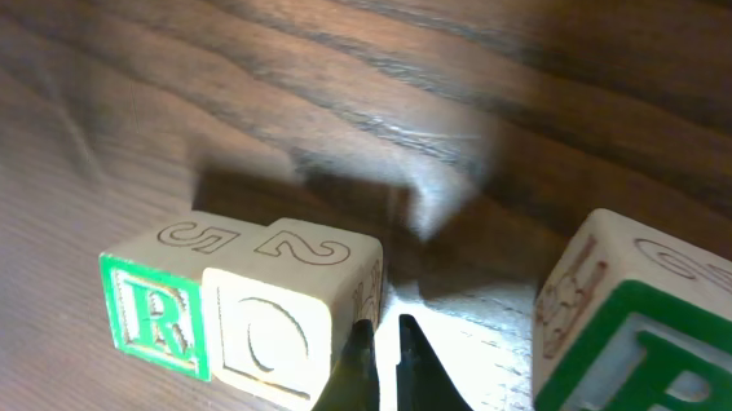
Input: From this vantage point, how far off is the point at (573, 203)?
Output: approximately 3.4 in
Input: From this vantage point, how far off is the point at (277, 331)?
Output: approximately 3.4 in
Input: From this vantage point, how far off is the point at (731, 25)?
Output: approximately 2.7 in
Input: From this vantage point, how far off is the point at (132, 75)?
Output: approximately 4.5 in
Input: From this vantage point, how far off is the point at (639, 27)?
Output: approximately 2.8 in
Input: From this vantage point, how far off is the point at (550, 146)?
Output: approximately 3.3 in
